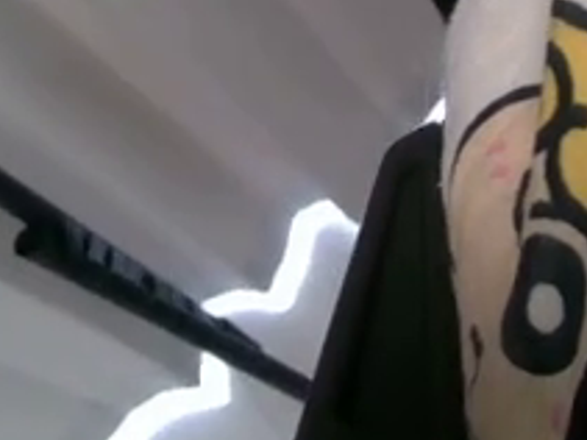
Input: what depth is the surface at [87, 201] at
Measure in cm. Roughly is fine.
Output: It's roughly 119 cm from the lens.
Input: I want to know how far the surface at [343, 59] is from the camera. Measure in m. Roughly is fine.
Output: 1.26 m.
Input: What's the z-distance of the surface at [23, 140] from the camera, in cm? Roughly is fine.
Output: I'd say 110 cm.
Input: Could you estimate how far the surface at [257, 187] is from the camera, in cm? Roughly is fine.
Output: It's 132 cm away.
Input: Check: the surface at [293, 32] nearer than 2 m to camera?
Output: yep
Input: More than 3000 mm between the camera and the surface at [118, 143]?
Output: nope
